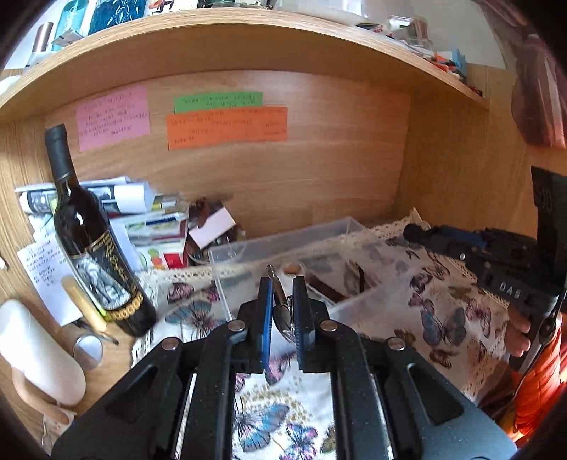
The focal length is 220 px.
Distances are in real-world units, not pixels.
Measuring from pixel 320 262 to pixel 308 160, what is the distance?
0.20m

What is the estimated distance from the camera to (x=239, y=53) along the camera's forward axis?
0.18 metres

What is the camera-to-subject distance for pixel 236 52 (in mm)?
174

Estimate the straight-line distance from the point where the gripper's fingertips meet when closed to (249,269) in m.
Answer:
0.23

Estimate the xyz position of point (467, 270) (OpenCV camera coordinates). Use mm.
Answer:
(390, 88, 333)

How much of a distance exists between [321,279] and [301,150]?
23.7cm

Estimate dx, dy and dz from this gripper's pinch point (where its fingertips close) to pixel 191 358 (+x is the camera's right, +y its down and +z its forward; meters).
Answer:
(-0.032, 0.011, -0.069)

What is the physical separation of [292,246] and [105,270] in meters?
0.29

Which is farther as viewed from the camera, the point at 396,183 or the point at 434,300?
the point at 396,183

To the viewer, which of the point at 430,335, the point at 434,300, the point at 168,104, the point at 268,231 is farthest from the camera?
the point at 268,231

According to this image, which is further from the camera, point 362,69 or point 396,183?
point 396,183

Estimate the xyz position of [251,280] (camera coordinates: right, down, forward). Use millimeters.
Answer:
(-53, 84, 347)

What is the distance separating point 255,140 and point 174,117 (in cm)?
14.6

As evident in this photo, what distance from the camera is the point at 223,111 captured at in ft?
1.01

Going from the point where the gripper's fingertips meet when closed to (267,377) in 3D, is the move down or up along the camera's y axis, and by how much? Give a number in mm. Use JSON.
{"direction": "down", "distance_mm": 138}

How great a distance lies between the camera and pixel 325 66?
23.9 cm

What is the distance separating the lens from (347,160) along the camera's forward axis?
43.4 cm

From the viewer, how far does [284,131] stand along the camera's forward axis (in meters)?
0.36

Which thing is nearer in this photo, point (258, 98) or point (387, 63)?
point (387, 63)

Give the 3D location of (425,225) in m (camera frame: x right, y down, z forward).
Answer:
(0.328, -0.007, 0.428)

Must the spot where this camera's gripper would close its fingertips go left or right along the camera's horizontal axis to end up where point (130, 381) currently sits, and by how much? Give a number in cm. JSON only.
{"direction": "left", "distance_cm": 4.6}

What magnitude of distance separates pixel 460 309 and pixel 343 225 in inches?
10.52

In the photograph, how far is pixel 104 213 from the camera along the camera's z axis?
0.18 metres

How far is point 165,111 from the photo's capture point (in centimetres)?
27.2

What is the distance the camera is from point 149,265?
272mm

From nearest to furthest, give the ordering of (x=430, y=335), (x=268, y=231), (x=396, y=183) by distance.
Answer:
1. (x=430, y=335)
2. (x=268, y=231)
3. (x=396, y=183)

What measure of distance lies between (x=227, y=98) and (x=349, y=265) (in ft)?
1.17
